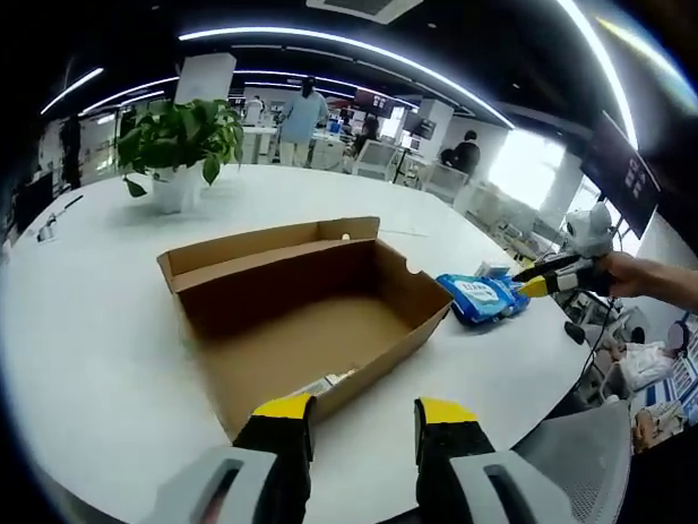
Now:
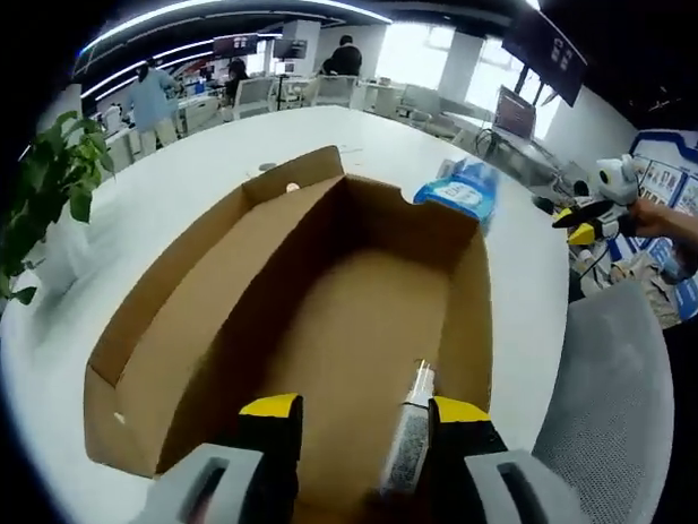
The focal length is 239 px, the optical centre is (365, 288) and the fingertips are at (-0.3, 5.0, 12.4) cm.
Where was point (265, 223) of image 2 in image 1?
[309, 246]
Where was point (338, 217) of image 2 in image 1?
[360, 266]
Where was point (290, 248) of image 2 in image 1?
[306, 263]
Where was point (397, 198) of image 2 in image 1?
[402, 266]
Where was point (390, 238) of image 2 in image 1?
[387, 294]
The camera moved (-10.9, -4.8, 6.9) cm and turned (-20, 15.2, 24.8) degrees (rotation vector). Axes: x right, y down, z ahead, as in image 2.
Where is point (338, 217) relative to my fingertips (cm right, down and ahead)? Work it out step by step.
In image 1: (360, 266)
Lens distortion: small
Corrected for the turn = (360, 266) rotated by (20, -15.2, -24.8) degrees = (262, 194)
Disparity in x = 262 - 338 = -76 px
Pixels from centre = 262 - 365 = -103 px
Depth = (focal length · move right - pixels from centre · move ahead) / disparity = (239 · (-10.9) - (-103) · 6.9) / (-76) = (-2605.1 - (-710.7)) / (-76) = -1894.4 / (-76) = 24.9 cm
Right of the camera ≈ -2.9 cm
Down from the camera ≈ -7.6 cm
From the fingertips = (right, down, depth) - fingertips = (-2.9, -7.6, 24.9) - (-0.3, 5.0, 12.4) = (-2.6, -12.6, 12.5) cm
Between the fingers? no
